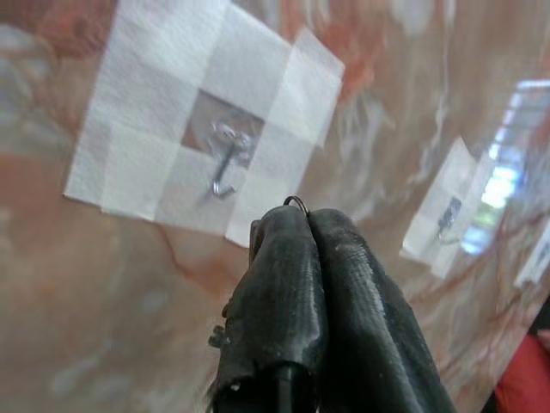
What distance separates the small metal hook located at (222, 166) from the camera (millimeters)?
155mm
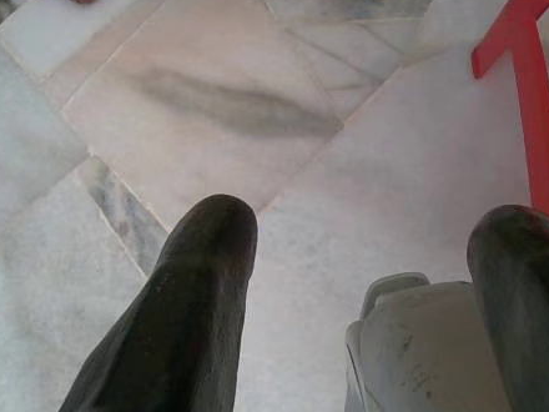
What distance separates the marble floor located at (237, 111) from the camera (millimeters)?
611mm
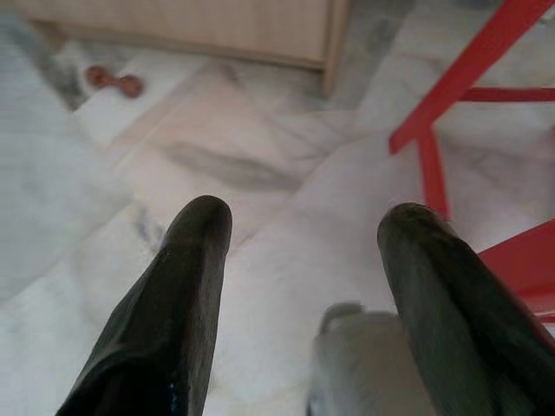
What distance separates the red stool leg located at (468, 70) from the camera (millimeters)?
397mm
